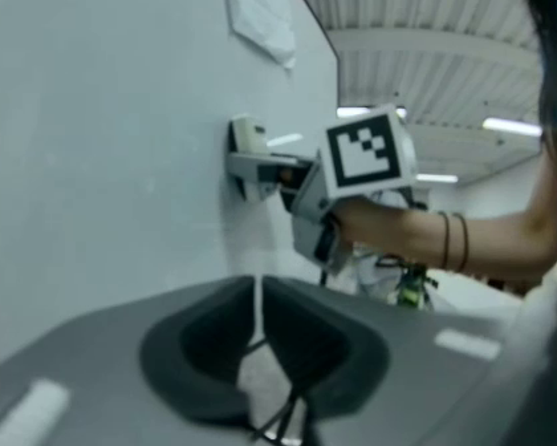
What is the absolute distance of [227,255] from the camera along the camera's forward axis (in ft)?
0.89

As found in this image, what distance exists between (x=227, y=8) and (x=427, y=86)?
3608mm

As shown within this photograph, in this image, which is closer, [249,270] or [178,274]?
[178,274]

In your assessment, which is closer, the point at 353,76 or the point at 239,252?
the point at 239,252

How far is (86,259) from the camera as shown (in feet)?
0.42

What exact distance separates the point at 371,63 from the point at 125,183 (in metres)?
3.17

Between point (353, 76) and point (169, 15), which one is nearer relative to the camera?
point (169, 15)

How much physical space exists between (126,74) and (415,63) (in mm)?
3269

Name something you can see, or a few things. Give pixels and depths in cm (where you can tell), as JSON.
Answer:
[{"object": "board", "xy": [31, 130]}, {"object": "eraser", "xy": [244, 137], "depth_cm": 23.3}]

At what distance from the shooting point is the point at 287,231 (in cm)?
41.9

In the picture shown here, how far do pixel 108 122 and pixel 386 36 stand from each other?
2.63 m

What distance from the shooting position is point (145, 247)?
0.564 ft

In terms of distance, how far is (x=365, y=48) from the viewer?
1589mm

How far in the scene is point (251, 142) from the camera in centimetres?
23.6

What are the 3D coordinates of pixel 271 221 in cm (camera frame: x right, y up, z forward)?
(-1.3, 0.3, 35.9)

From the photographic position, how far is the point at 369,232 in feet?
0.66

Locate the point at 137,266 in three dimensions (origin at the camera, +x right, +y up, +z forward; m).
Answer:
(-0.133, -0.047, 0.169)

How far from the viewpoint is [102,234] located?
13.6cm
